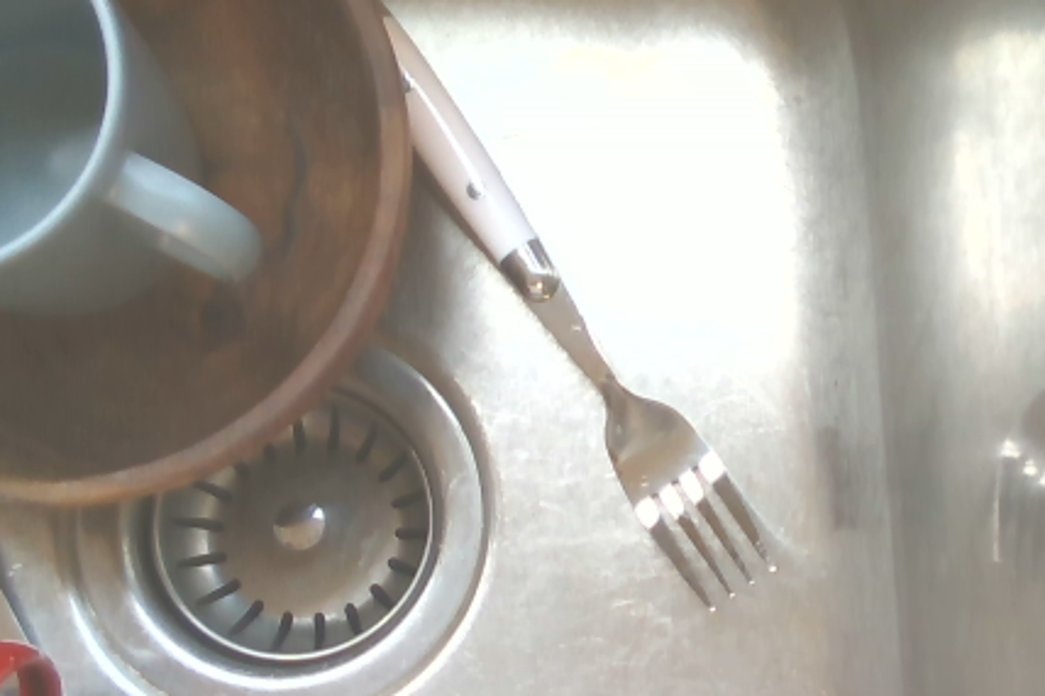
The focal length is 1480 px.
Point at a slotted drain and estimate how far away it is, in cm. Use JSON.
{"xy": [289, 558], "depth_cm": 42.1}
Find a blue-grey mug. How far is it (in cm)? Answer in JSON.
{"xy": [40, 142], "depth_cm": 39.6}
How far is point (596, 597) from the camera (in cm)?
40.9
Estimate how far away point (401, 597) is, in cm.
41.9
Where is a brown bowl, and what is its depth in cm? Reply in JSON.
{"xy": [120, 404], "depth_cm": 39.8}
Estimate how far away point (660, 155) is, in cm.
41.9
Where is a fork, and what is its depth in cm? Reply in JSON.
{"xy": [679, 489], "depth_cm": 41.1}
